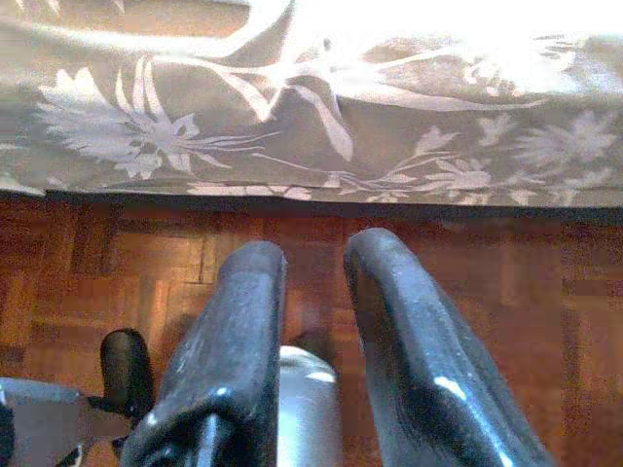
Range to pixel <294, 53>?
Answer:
11.3 inches
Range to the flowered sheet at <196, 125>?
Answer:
14.6 inches
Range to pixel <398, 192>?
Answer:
21.2 inches
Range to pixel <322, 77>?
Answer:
12.1 inches
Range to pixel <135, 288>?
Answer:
26.8 inches
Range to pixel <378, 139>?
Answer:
15.4 inches
